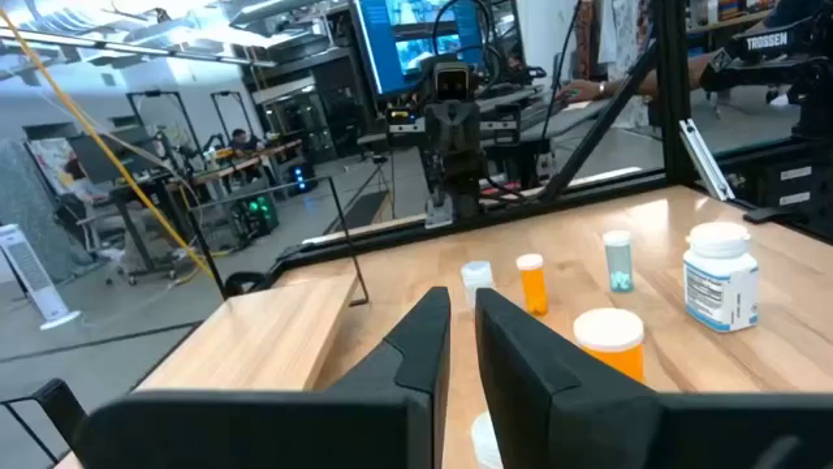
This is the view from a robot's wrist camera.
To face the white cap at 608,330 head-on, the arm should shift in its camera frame down.
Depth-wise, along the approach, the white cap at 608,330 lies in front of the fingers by 14.9 cm.
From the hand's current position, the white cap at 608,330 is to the right.
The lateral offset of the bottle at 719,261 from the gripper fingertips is 23.1 cm right.
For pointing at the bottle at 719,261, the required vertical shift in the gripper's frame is down.
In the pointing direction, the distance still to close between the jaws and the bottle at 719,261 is 21.5 cm.
